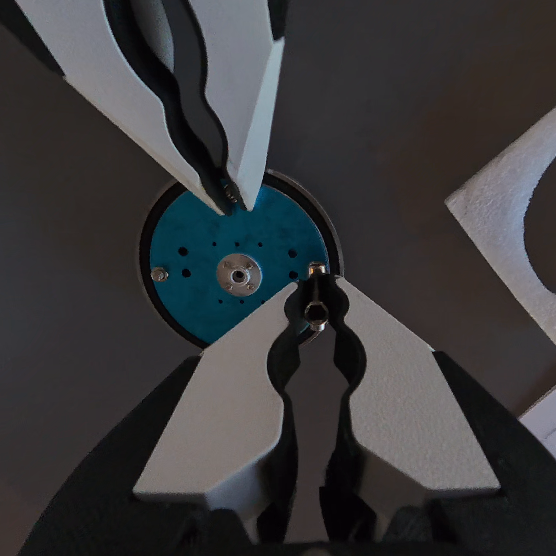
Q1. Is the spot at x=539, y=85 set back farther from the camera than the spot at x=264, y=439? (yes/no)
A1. Yes.

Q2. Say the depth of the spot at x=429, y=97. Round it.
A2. Approximately 0.16 meters.

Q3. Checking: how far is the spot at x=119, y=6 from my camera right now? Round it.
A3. I'd estimate 0.11 meters.

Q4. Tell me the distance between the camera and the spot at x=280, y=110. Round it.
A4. Somewhere near 0.17 meters.

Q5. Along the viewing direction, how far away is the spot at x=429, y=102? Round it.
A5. Somewhere near 0.16 meters.

